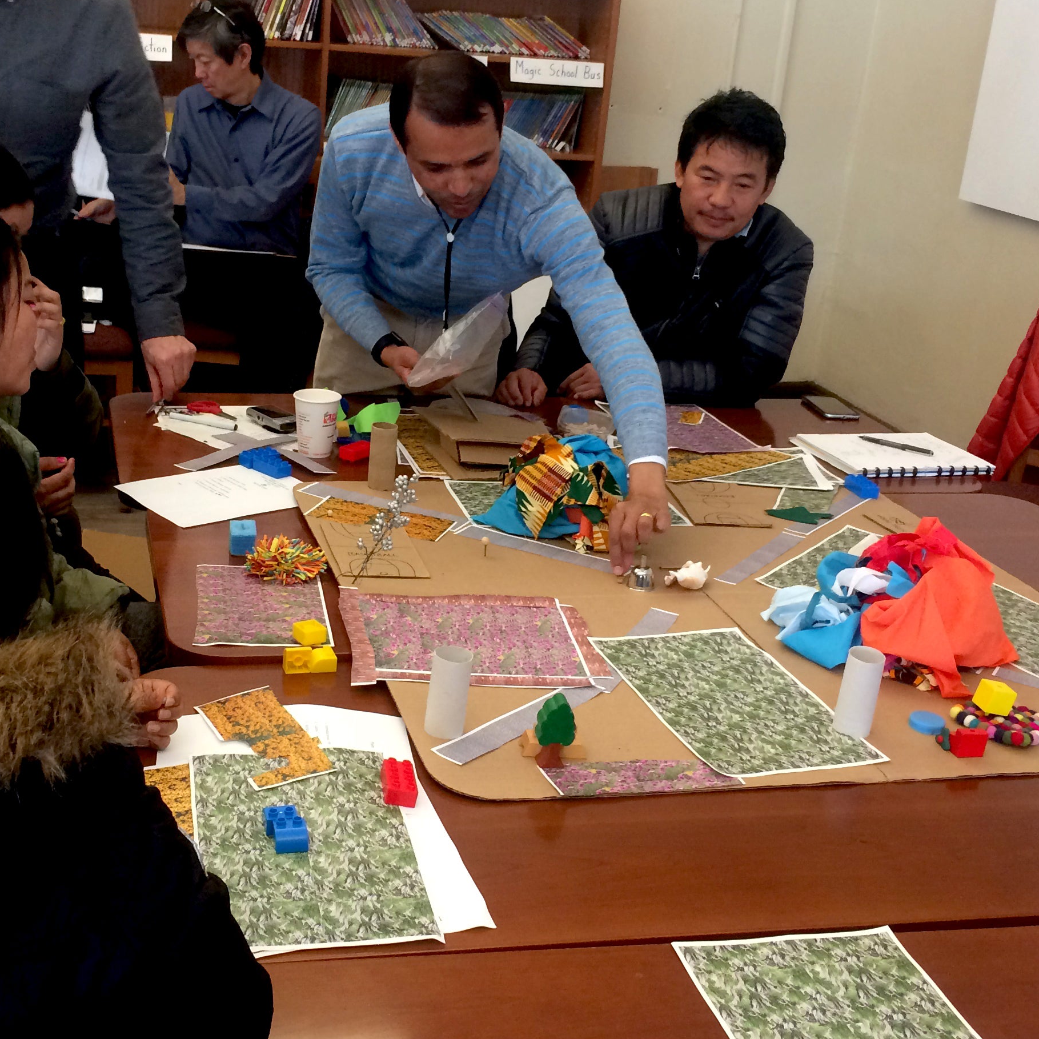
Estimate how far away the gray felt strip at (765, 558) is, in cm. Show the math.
Opposite edges: (724, 583), (806, 525)
Actual span ≈ 14.3 cm
Span in pixels = √((806 − 724)² + (583 − 525)²) = 100 px
Focal length ≈ 1370 px
Depth = focal length × actual span ÷ span in pixels = 1370 × 14.3 ÷ 100 = 195.9 cm
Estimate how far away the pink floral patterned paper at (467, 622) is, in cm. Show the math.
Opposite edges: (348, 635), (587, 638)
Actual span ≈ 28.7 cm
Span in pixels = √((587 − 348)² + (638 − 635)²) = 239 px
Depth = focal length × actual span ÷ span in pixels = 1370 × 28.7 ÷ 239 = 164.5 cm
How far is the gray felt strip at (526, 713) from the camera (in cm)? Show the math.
Opposite edges: (452, 763), (676, 619)
Actual span ≈ 28.0 cm
Span in pixels = √((676 − 452)² + (763 − 619)²) = 266 px
Depth = focal length × actual span ÷ span in pixels = 1370 × 28.0 ÷ 266 = 144.2 cm
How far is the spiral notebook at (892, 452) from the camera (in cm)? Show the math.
Opposite edges: (793, 438), (993, 467)
Actual span ≈ 36.0 cm
Span in pixels = √((993 − 793)² + (467 − 438)²) = 202 px
Depth = focal length × actual span ÷ span in pixels = 1370 × 36.0 ÷ 202 = 244.2 cm
